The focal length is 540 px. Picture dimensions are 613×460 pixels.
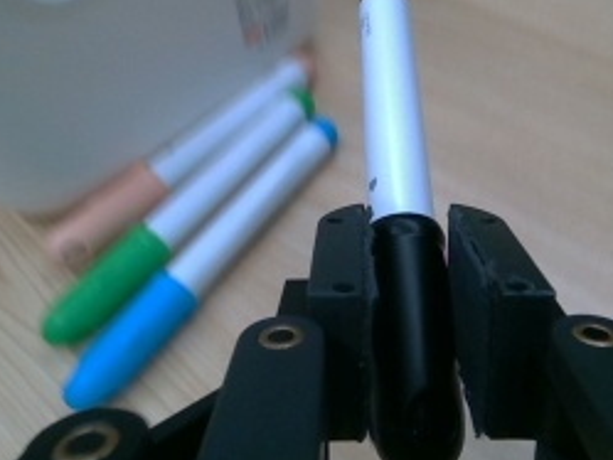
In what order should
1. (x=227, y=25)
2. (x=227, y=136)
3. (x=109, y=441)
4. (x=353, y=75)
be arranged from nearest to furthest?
1. (x=109, y=441)
2. (x=227, y=25)
3. (x=227, y=136)
4. (x=353, y=75)

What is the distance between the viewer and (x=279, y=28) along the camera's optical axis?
0.728 feet

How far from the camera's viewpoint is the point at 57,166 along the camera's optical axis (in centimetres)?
19.0

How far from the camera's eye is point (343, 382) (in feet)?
0.25

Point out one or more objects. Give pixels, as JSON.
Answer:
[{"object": "black-capped marker", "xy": [395, 126]}]

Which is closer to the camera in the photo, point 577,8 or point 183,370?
point 183,370

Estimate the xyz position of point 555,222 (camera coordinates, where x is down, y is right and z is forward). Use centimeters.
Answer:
(-0.3, 9.4, 19.3)

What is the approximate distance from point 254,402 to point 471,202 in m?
0.16

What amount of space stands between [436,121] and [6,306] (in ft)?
0.59

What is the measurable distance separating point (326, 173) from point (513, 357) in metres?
0.15

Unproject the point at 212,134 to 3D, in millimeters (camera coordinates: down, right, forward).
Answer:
(-39, -37, 219)

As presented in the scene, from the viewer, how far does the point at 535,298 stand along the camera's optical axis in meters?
0.07

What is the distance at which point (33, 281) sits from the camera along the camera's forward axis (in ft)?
0.67

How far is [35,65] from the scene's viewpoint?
0.527 feet

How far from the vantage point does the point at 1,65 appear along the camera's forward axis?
0.15 metres

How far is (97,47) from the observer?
17.0 cm

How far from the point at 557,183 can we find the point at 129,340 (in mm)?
165

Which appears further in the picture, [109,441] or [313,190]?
[313,190]
